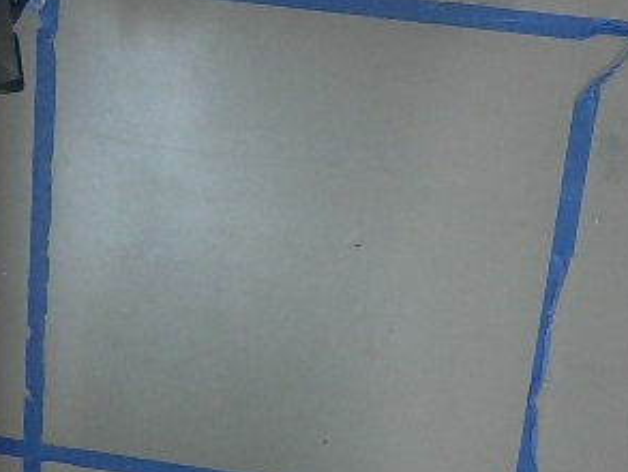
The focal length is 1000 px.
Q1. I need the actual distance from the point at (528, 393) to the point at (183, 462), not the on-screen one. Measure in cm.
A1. 17.3 centimeters

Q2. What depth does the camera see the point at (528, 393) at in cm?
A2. 46.3 centimeters

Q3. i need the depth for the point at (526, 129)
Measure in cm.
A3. 43.0 centimeters

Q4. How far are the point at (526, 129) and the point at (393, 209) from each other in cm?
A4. 7.0 centimeters

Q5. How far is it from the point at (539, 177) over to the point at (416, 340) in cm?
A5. 9.6 centimeters

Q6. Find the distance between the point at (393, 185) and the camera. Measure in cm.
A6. 44.8 centimeters

